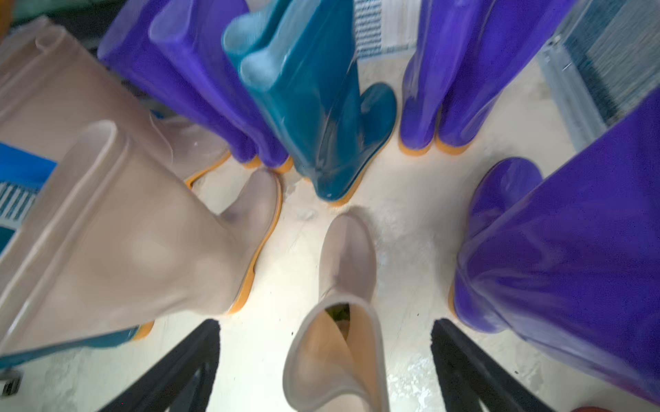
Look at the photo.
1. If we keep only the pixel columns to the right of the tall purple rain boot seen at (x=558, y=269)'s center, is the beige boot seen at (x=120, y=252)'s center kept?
No
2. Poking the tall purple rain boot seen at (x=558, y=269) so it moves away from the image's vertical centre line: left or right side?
Left
